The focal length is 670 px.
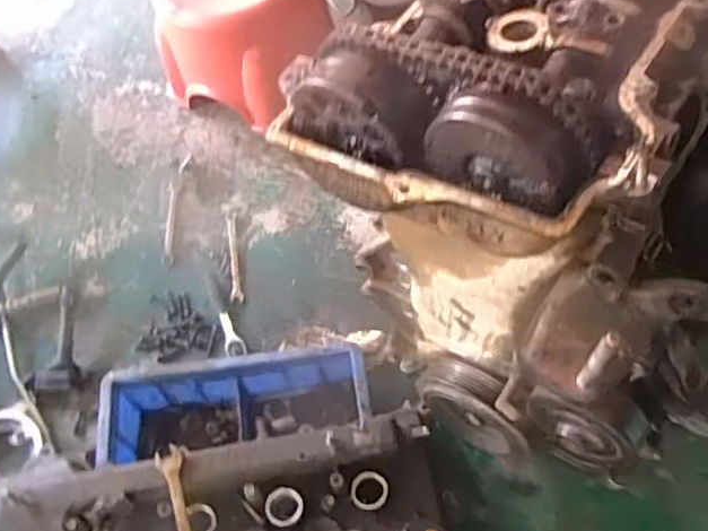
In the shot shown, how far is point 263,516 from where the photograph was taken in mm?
664

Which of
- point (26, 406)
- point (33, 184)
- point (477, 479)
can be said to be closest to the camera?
point (477, 479)

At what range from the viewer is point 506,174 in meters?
0.361

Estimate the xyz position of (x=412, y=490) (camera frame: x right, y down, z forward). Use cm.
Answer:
(6.3, 23.9, 69.2)

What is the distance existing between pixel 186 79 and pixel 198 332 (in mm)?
416

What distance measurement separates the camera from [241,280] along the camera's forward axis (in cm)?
97.1

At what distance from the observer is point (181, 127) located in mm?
1129

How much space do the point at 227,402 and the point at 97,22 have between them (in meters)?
0.777

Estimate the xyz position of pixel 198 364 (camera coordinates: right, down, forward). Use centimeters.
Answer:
(-18.6, 12.2, 81.7)

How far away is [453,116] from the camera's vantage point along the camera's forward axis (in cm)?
35.8

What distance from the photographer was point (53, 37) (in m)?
1.240

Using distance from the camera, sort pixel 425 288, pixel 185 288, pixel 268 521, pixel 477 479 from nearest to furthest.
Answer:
pixel 425 288, pixel 268 521, pixel 477 479, pixel 185 288

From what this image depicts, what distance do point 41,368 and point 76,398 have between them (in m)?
0.059

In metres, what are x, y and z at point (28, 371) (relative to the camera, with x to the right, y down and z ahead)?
(-0.432, 0.144, 0.916)

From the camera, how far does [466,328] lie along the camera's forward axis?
58.7 centimetres

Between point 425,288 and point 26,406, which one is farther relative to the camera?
point 26,406

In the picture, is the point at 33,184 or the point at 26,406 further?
the point at 33,184

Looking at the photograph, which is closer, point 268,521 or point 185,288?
point 268,521

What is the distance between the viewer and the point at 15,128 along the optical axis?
1.146 m

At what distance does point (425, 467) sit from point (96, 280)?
0.571m

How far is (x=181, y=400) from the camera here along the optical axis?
2.839 ft

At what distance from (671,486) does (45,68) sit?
1170mm

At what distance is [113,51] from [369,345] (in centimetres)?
72.5
